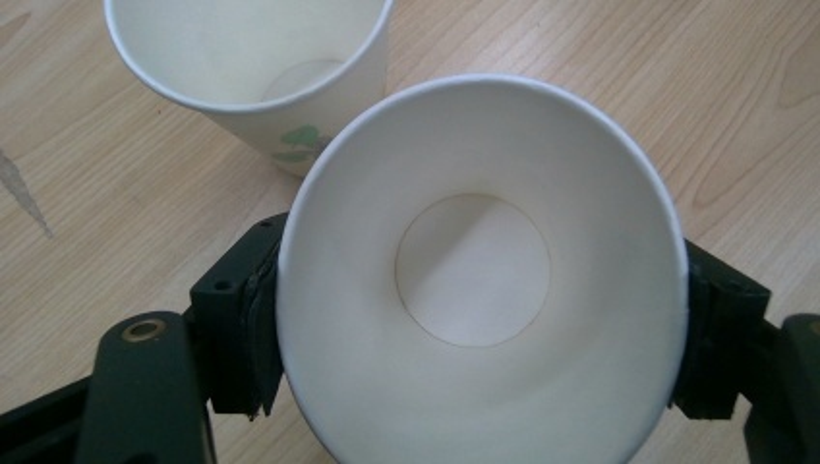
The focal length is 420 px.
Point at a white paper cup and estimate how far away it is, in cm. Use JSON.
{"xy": [482, 294], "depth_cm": 13.1}
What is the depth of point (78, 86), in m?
0.18
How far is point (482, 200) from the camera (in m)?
0.13
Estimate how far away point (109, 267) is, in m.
0.17
